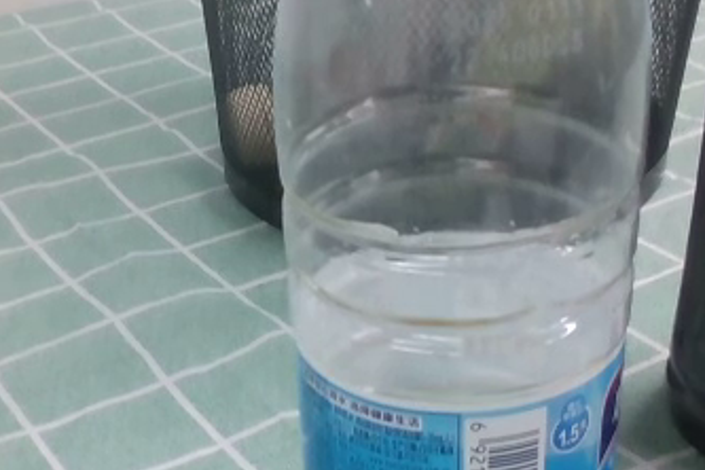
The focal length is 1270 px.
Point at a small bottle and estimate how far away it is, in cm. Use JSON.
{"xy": [464, 56], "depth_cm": 20.0}
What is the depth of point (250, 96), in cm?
46.1
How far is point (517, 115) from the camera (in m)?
0.203
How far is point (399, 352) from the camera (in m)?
0.218
